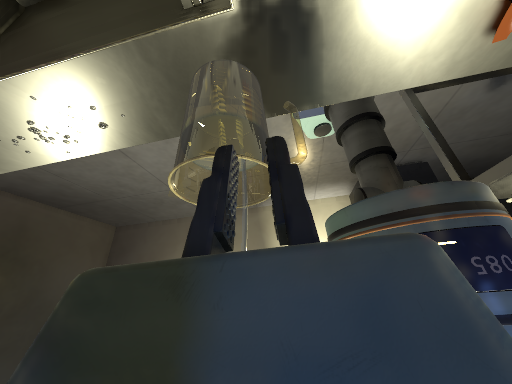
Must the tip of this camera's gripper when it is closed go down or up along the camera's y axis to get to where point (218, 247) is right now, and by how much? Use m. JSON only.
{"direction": "down", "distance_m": 0.059}

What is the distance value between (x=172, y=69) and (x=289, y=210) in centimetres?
24.8

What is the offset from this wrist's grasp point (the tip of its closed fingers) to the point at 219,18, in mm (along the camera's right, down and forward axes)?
(-33, -133, 59)

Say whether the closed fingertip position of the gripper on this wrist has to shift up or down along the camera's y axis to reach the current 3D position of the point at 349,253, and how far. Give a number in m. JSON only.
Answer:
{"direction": "down", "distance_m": 0.050}

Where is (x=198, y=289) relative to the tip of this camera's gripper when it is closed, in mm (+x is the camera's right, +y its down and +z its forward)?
(-9, 58, -90)

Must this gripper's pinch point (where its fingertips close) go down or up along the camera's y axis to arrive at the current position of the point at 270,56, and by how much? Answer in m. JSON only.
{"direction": "up", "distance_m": 0.120}

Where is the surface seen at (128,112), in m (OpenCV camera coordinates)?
(-0.185, -0.115, 0.278)

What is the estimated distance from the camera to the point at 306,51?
0.220 m

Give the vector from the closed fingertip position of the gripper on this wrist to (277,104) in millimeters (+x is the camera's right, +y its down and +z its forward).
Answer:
(35, -91, 152)

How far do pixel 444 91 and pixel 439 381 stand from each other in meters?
1.802

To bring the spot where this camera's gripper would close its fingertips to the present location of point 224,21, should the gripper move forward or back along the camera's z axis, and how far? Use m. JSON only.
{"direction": "forward", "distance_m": 0.061}

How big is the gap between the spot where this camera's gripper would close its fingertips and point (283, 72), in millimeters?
162

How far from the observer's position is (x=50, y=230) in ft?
7.427

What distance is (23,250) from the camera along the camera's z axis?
2.013m

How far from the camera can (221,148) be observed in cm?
10.9

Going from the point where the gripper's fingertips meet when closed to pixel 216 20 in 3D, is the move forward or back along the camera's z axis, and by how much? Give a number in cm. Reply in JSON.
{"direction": "forward", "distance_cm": 6.0}

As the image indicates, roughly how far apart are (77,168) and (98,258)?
5.716 ft

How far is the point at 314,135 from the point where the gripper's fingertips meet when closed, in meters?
1.134

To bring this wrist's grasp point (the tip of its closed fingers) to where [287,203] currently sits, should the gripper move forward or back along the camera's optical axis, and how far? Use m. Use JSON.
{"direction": "back", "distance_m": 0.058}

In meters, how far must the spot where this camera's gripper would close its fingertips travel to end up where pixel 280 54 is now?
0.155
